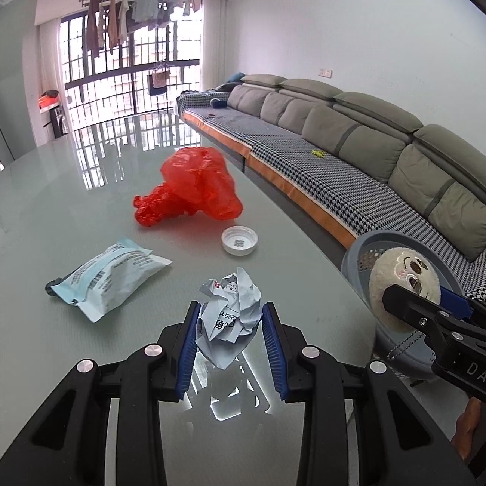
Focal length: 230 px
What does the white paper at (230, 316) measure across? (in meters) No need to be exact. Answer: ~0.03 m
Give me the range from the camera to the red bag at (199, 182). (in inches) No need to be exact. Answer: ~9 in
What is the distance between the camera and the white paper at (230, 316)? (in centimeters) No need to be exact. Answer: ~11 cm
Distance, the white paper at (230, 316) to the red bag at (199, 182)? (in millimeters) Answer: ~160 mm
